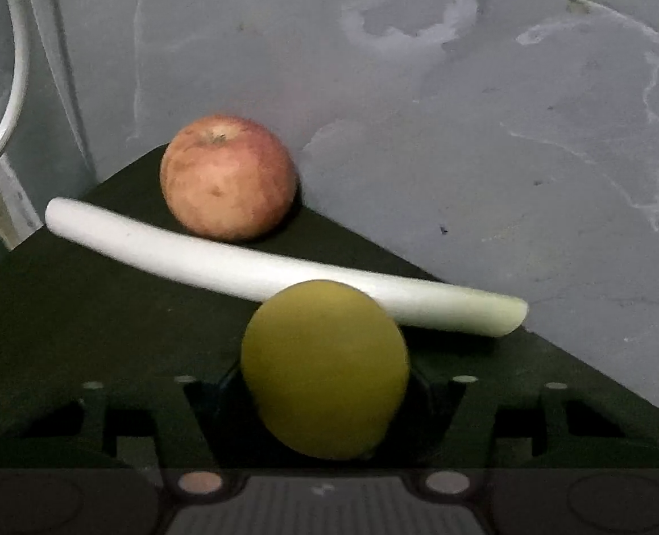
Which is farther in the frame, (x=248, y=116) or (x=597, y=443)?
(x=248, y=116)

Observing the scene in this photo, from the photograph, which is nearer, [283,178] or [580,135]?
[580,135]

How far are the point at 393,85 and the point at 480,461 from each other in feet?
0.463

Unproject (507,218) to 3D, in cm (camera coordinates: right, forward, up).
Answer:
(7.5, 16.6, 2.0)

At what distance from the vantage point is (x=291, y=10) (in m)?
0.159

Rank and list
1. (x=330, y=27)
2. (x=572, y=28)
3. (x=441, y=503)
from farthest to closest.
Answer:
(x=330, y=27) > (x=572, y=28) > (x=441, y=503)

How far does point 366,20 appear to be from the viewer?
5.63 inches

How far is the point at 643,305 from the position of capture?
0.473 ft

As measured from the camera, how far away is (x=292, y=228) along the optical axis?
0.707ft

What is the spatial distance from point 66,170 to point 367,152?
43.8 centimetres

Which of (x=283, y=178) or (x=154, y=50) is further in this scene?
(x=154, y=50)

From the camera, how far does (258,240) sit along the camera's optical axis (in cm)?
20.9

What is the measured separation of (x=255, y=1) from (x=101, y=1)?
162 millimetres

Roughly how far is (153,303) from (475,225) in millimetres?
149

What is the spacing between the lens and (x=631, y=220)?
0.418 feet

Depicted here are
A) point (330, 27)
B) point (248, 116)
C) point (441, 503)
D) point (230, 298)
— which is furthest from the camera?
point (248, 116)

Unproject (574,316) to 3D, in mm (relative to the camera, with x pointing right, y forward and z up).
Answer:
(115, 174, -24)

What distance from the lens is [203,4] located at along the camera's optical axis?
18.4 centimetres

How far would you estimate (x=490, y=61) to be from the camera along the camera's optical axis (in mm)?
126

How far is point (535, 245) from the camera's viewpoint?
165mm

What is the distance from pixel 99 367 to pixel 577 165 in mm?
206

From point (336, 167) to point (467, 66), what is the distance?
0.300 ft

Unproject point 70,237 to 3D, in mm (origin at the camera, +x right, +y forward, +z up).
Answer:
(-136, 192, 15)
